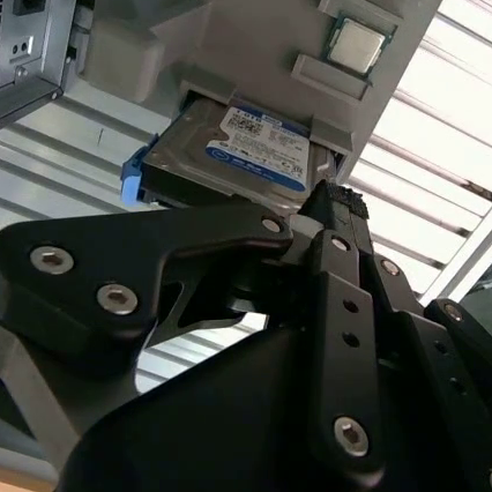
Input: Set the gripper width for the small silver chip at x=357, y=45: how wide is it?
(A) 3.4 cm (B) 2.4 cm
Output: A
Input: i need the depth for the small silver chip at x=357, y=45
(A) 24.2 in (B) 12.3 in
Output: B
